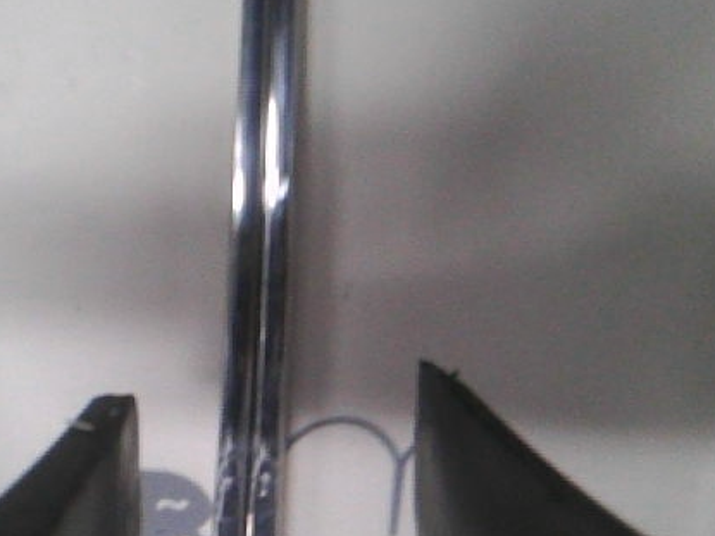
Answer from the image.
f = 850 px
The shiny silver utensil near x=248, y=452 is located 1.6 inches from the end effector's fingertips.
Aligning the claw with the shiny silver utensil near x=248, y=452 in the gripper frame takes 0.2 inches to the left and 0.9 inches down.
